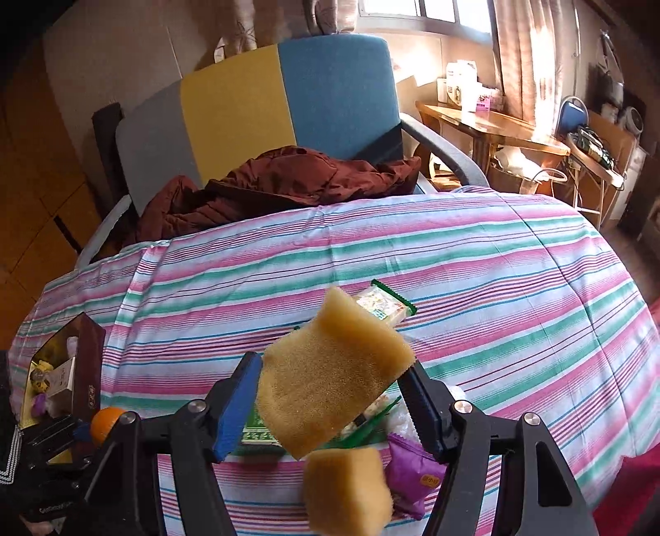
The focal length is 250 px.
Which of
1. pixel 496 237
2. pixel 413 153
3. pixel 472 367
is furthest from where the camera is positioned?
pixel 413 153

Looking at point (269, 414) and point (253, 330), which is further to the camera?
point (253, 330)

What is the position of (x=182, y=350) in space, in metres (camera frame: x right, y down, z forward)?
(-0.172, 0.072, 0.257)

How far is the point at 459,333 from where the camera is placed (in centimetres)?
22.9

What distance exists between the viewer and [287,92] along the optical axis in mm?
640

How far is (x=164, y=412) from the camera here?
0.685ft

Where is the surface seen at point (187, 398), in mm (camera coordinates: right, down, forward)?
(-149, 115, 220)

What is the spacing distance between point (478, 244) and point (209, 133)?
0.883 m

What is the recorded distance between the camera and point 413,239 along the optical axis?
1.058 feet

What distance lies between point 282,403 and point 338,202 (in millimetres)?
372

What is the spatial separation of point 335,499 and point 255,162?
0.564 meters

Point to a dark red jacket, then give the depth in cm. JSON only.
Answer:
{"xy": [281, 182], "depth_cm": 46.3}

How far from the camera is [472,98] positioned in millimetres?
695

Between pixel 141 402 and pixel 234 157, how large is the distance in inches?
32.26

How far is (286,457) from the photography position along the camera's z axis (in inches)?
7.05

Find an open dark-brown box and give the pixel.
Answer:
[89, 371]

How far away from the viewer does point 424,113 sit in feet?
2.905

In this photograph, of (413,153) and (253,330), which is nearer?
(253,330)

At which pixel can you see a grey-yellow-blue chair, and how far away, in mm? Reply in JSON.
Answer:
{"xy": [285, 99], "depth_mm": 654}

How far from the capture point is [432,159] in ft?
3.598
